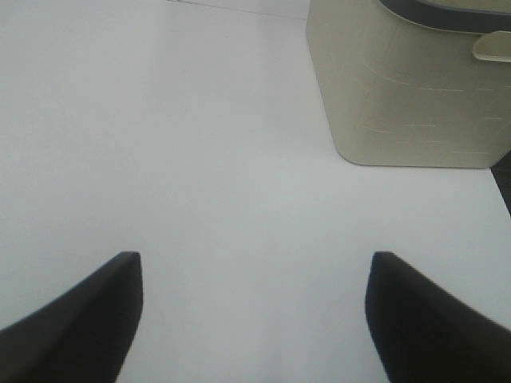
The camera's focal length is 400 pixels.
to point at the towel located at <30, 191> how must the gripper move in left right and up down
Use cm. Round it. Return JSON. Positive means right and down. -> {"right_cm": null, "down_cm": null}
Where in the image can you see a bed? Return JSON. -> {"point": null}
